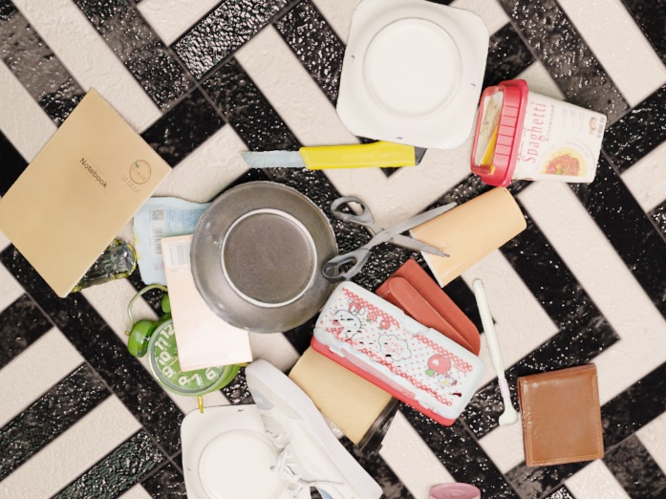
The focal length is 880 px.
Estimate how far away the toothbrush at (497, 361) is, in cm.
109.0
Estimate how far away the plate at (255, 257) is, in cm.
101.9
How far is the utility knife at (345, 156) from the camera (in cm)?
104.2
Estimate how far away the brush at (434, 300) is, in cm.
105.6
